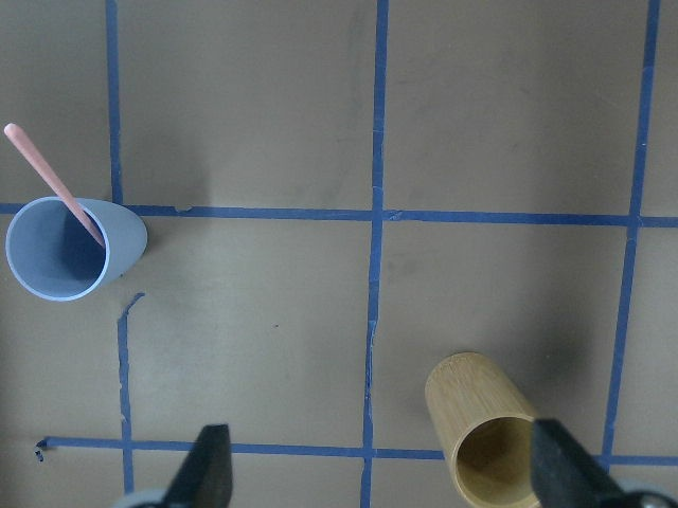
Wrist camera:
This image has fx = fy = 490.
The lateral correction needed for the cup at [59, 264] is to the left.
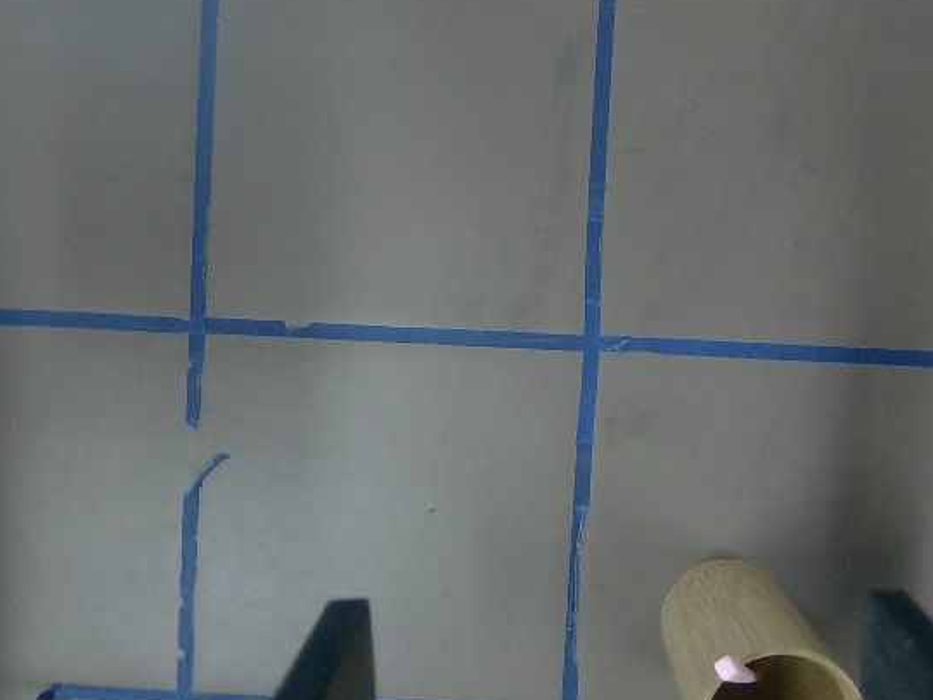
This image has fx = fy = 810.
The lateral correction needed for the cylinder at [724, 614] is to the right.
